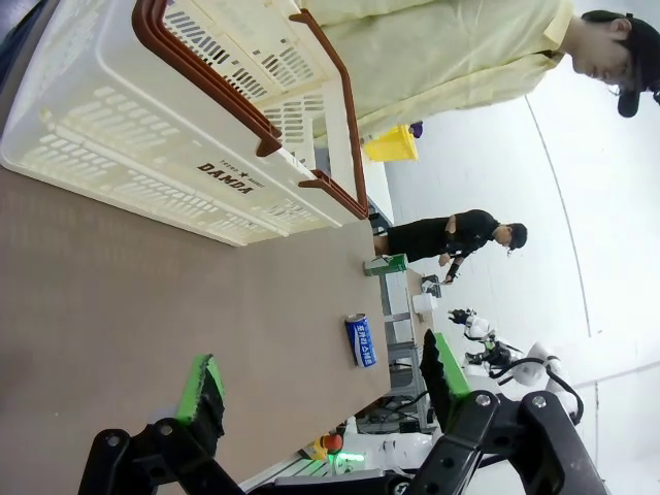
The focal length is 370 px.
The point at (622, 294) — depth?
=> about 349.9 centimeters
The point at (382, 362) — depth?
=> about 113.5 centimeters
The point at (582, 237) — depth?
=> about 380.4 centimeters
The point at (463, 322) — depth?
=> about 284.2 centimeters
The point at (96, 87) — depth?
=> about 18.1 centimeters
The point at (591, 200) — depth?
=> about 377.5 centimeters
